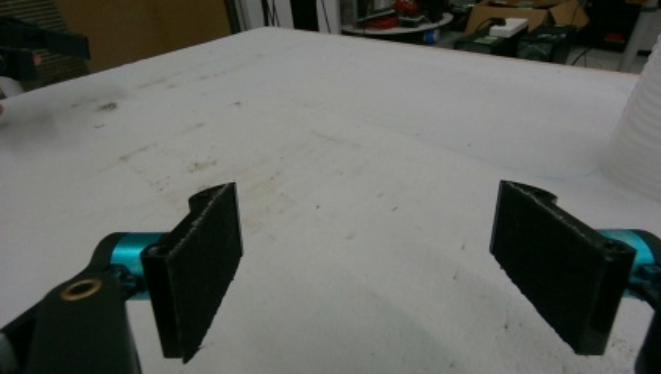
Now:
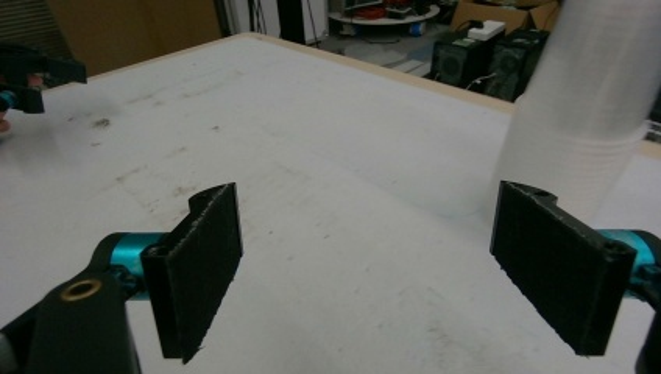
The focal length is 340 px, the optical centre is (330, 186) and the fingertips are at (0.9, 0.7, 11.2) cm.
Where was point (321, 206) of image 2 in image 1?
[380, 174]
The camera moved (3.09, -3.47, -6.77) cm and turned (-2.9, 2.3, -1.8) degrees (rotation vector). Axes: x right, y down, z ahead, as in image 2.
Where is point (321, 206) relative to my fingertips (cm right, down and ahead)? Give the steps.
Match in image 1: (380, 174)
Lens distortion: small
With the camera's turn undone = (380, 174) rotated by (2.9, -2.3, 1.8) degrees = (367, 158)
Shift in y = 158 - 206 = -48 px
Pixels from centre = 158 - 186 = -28 px
Depth = (focal length * move down - pixels from centre * move ahead) / shift = (340 * (-3.47) - (-28) * (-6.77)) / (-48) = (-1179.8 - 189.56) / (-48) = -1369.36 / (-48) = 28.5 cm
Right of the camera = (x - centre x) * depth / focal length = (321 - 330) * 28.5 / 340 = -0.8 cm
Down from the camera = (y - centre y) * depth / focal length = (206 - 186) * 28.5 / 340 = 1.7 cm
From the fingertips = (right, down, depth) - fingertips = (-0.8, 1.7, 28.5) - (0.9, 0.7, 11.2) = (-1.7, 1.0, 17.3) cm
Between the fingers? no
